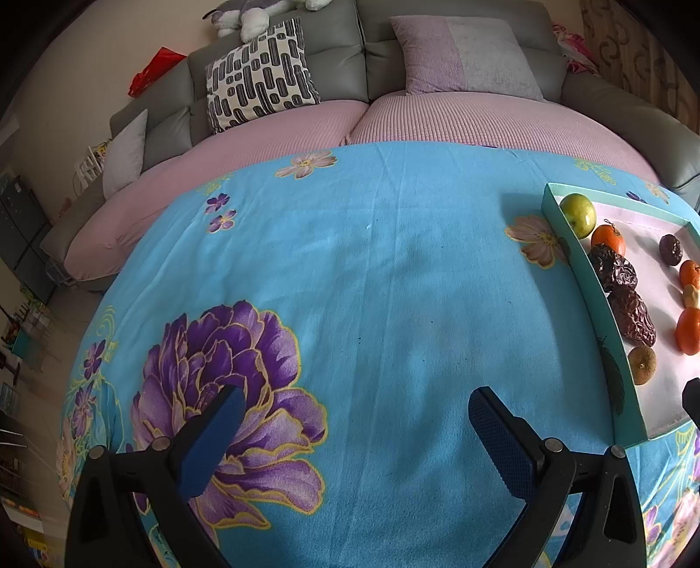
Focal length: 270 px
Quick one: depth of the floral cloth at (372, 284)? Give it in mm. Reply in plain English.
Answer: It's about 191 mm away.
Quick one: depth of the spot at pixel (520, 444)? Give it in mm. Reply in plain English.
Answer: It's about 62 mm away.
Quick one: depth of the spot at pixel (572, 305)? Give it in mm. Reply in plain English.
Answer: It's about 146 mm away.
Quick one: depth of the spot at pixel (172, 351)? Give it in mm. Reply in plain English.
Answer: It's about 185 mm away.
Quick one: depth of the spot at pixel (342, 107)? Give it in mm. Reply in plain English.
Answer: It's about 619 mm away.
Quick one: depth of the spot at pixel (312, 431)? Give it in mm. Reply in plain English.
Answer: It's about 138 mm away.
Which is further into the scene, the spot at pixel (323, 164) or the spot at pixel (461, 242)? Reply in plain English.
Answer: The spot at pixel (323, 164).
